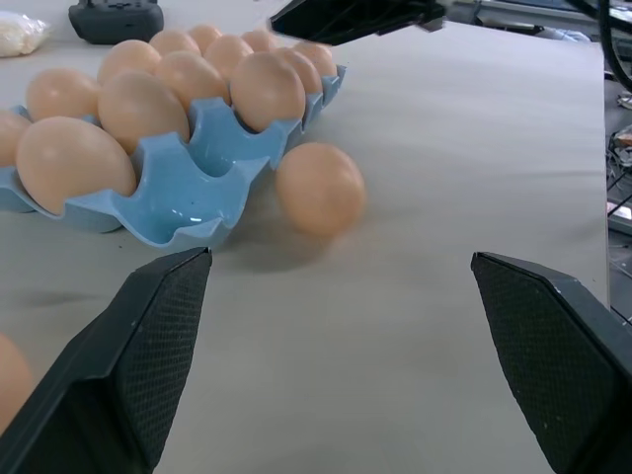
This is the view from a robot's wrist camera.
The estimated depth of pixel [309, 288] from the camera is 162 mm.
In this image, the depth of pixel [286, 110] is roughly 215 mm.
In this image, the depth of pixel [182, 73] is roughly 221 mm.
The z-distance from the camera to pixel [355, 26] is 194 mm.
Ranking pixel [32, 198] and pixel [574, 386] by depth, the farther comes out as pixel [32, 198].
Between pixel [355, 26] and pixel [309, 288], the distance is 133 mm.
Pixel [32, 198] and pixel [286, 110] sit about 127 mm from each other.
